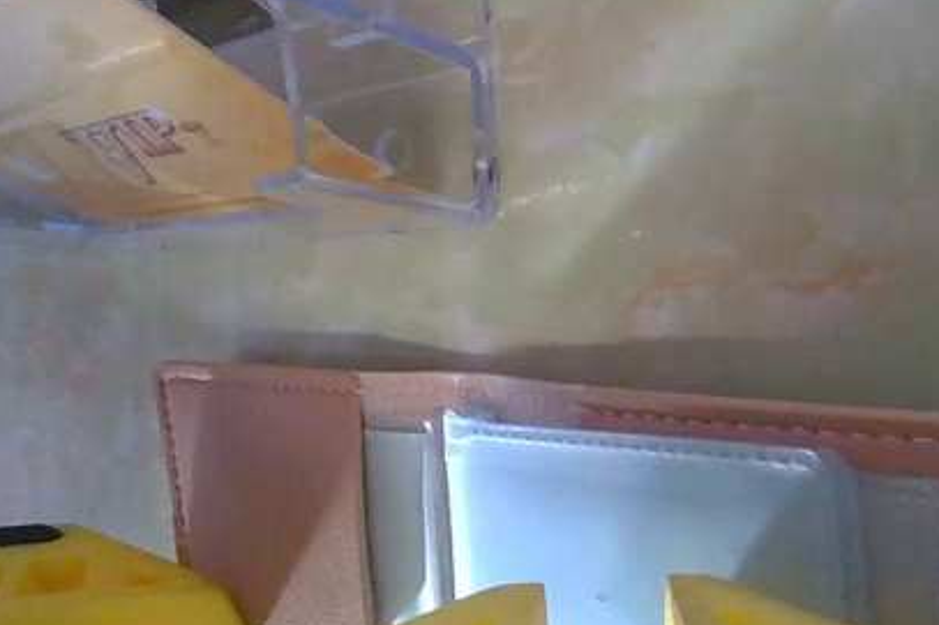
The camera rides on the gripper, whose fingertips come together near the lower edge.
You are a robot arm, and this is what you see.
how far ahead of the gripper tips is the wallet at [266, 441] along its axis
Give it in centimeters.
Answer:
approximately 5.7cm
Please report the left/right offset of the wallet at [266, 441] from the gripper. Give it in centimeters.
Answer:
left by 5.7cm
